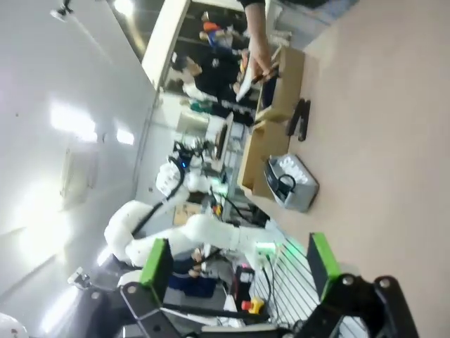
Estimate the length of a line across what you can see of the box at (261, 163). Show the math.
Actual size ≈ 23.4 cm
Opposite edges: (253, 195), (273, 122)
Apparent size = √((273 - 253)² + (195 - 122)²) = 76 px
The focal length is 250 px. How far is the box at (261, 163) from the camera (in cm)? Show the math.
Distance = focal length × actual size / apparent size = 250 × 23.4 / 76 = 77.0 cm
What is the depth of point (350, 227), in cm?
39.5
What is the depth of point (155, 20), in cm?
440.7
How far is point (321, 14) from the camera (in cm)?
63.8
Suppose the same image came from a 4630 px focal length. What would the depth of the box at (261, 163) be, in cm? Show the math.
Distance = focal length × actual size / apparent size = 4630 × 23.4 / 76 = 1425.6 cm
